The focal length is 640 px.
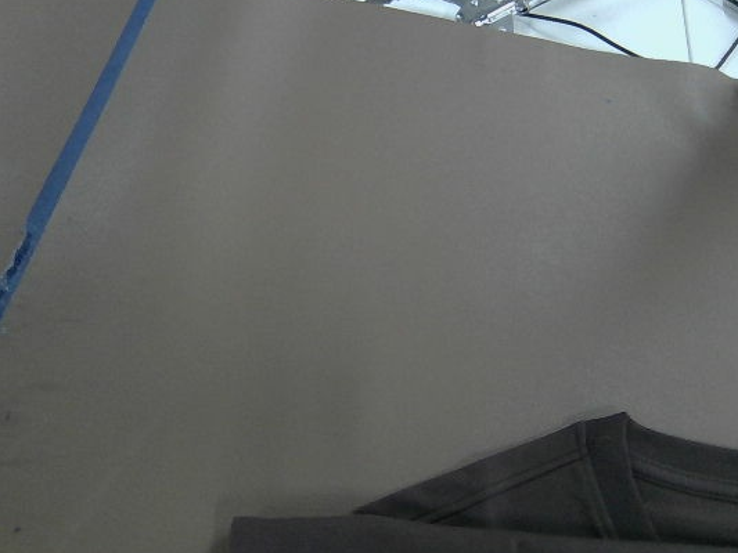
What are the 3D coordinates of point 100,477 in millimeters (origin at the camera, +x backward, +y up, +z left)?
(-250, -79, 105)

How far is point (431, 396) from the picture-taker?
0.284 m

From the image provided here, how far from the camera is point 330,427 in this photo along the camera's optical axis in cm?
27.2

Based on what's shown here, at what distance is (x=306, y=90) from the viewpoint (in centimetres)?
35.6

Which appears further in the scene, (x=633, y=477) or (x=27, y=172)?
(x=27, y=172)

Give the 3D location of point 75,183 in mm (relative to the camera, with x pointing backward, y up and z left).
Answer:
(-310, 46, 143)

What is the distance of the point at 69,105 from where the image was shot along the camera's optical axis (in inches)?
13.04

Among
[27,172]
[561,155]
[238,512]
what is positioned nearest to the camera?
[238,512]

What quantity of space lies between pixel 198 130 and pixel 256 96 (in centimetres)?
3.9

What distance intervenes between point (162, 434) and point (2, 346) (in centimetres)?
8.0

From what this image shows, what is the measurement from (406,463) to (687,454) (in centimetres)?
12.5

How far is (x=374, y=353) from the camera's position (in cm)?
29.0

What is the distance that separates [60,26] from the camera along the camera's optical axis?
35.5 centimetres

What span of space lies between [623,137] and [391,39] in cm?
14.6

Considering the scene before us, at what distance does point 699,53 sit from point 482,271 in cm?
40.1

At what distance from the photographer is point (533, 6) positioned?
1.785ft

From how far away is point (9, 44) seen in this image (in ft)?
1.132

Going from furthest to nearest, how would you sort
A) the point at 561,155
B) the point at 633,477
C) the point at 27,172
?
the point at 561,155 → the point at 27,172 → the point at 633,477

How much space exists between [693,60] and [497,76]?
0.953ft

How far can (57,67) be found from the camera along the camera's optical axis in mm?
342

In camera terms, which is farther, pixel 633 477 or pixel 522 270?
pixel 522 270

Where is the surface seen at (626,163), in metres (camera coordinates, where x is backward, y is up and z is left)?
(-0.361, 0.063, -0.143)
